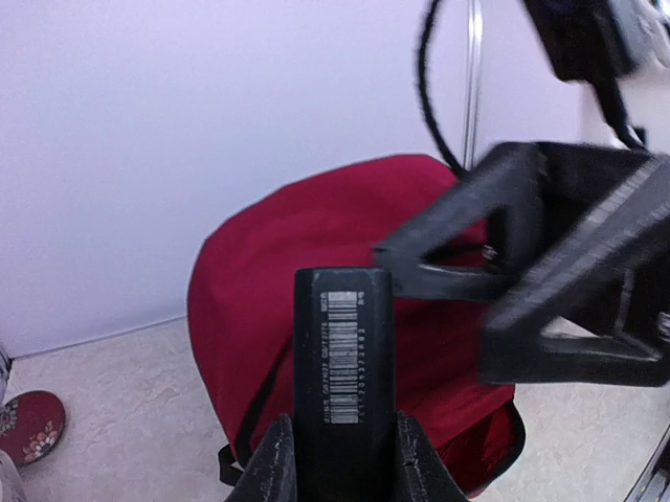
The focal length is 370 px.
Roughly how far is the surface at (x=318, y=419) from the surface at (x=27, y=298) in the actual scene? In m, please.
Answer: About 0.738 m.
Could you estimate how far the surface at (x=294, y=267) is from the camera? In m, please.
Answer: About 0.190 m.
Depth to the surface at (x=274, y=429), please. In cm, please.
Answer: About 8.5 cm.
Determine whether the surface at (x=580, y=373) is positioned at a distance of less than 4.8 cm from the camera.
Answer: No.
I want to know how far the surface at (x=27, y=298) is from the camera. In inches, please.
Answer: About 20.9 in.
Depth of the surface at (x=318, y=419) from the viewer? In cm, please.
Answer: About 8.4 cm.
